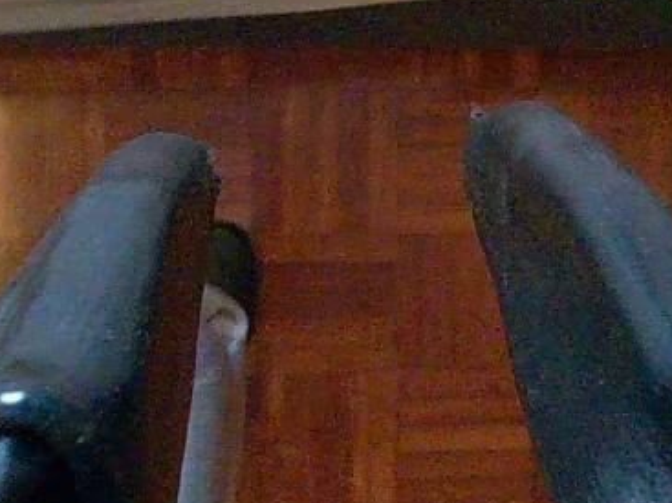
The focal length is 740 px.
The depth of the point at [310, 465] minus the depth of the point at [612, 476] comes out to 66.8 cm.
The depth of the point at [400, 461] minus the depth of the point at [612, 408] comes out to 67.0 cm.
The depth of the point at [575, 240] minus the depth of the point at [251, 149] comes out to -60.3 cm.
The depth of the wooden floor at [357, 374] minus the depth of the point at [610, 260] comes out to 65.2 cm.
